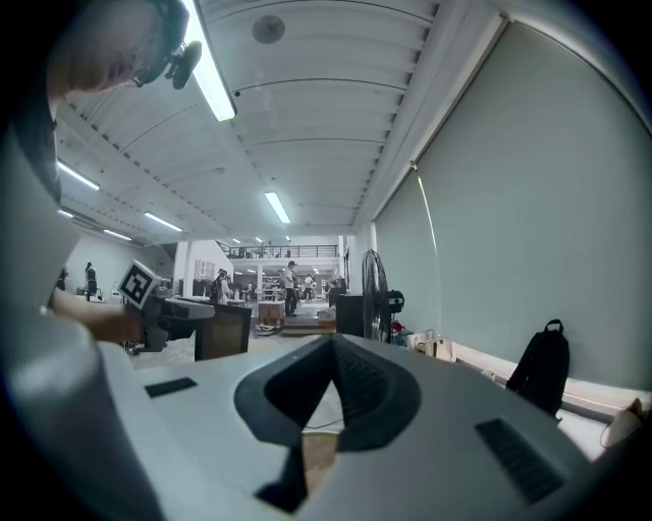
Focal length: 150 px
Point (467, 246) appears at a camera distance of 0.97 m.
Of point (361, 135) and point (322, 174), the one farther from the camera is point (322, 174).
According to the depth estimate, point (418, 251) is 1.71 m from the camera.
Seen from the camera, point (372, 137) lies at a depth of 1.62 m.
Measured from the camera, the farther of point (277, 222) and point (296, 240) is point (296, 240).
